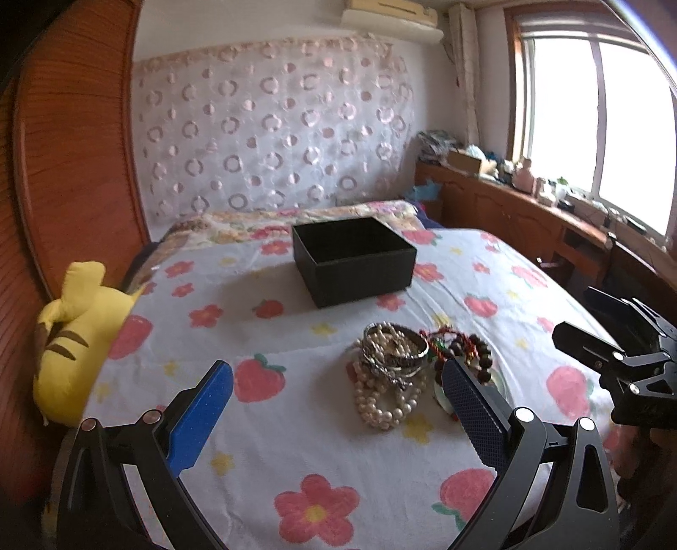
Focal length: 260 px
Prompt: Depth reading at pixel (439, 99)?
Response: 1.80 meters

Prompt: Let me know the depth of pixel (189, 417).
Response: 0.07 meters

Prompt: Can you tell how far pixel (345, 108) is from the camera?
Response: 1.73 meters

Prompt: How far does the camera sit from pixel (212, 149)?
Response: 1.65 meters

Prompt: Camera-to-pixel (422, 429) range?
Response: 0.17 meters

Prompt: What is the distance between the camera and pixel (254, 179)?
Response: 1.89 meters

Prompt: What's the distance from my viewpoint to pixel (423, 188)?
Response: 1.82 meters

